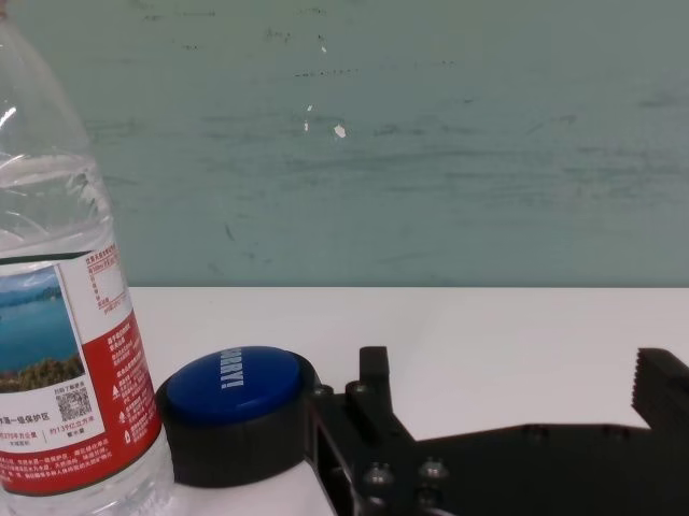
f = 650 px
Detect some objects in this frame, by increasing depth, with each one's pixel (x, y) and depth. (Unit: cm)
- clear plastic water bottle: [82, 433], 23.6 cm
- blue and black button: [236, 416], 28.8 cm

